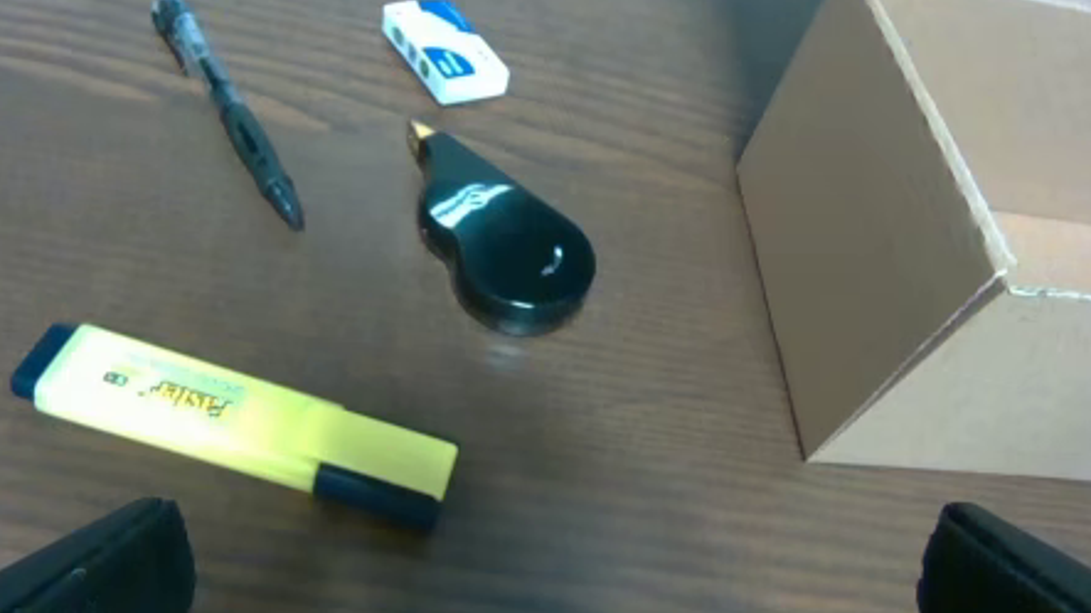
The highlighter seen at (97, 377) is how far from the camera? Give it in cm. No need to be exact. Digits only.
Answer: 21
Distance from the highlighter seen at (97, 377) to the pen seen at (176, 20)? Give it in cm. No need to be exact. Digits only.
Answer: 16
If you measured the highlighter seen at (97, 377) with a tape, what would you get along its longest side? Give it in cm. No need to be exact. Digits only.
Answer: 11
what is distance of the pen seen at (176, 20) to the camera
Give it in cm. No need to be exact. Digits only.
Answer: 31
